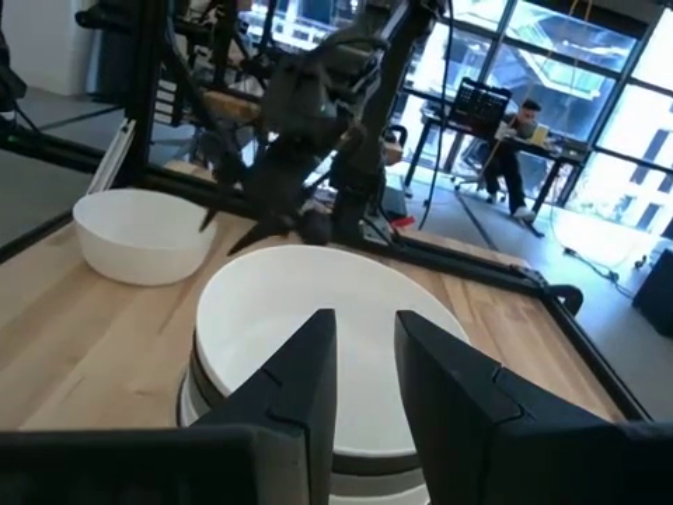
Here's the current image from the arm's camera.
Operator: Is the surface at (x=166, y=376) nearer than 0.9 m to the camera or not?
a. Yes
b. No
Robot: a
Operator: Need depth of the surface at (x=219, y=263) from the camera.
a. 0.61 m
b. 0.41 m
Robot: a
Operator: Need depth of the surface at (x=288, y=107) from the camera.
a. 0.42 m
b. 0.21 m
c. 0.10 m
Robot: a
